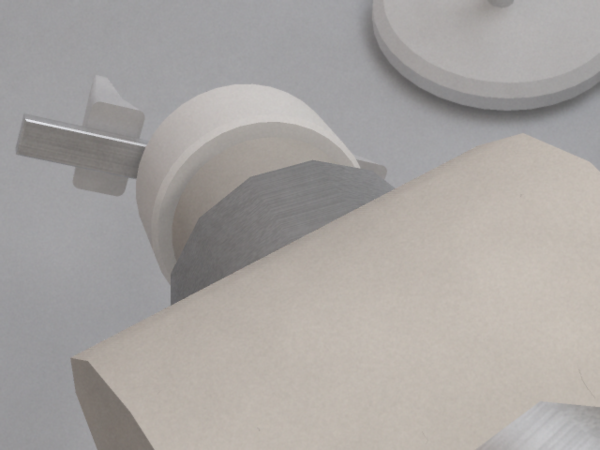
What's the depth of the point at <206, 84> in this frame?
A: 94.0 cm B: 61.2 cm
B
Would you say the point at <471, 430> lies more than 10 cm from where the camera is?
A: Yes B: No
A
distance from the point at <526, 164> to the point at <539, 334>?
A: 7.7 cm B: 2.1 cm C: 4.0 cm
C
